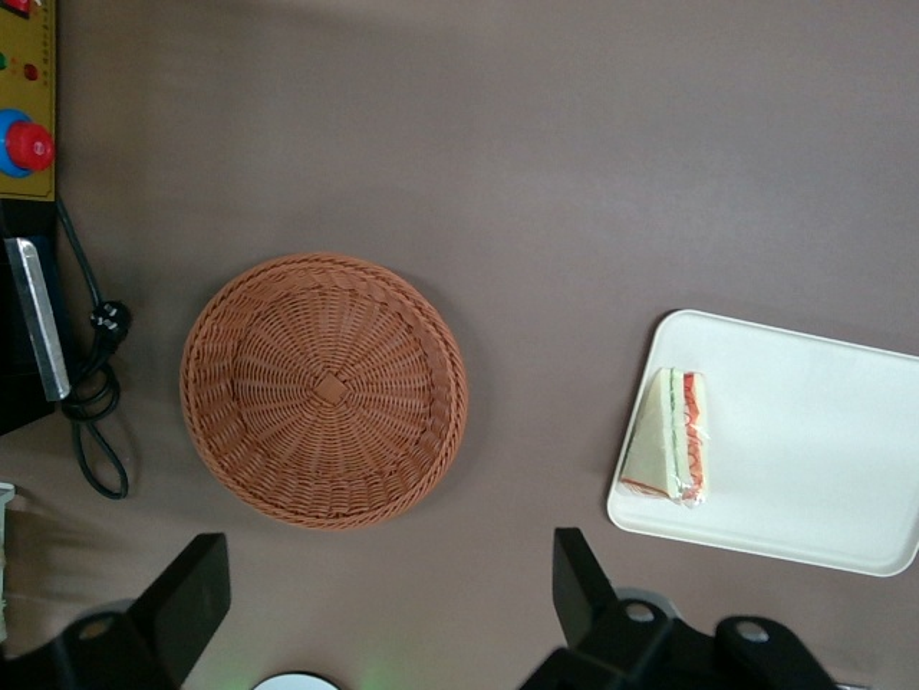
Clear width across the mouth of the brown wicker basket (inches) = 11
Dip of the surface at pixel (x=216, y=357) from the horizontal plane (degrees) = 55
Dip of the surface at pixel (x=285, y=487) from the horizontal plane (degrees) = 49
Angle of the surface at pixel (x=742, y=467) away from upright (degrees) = 89
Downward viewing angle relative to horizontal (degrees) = 78
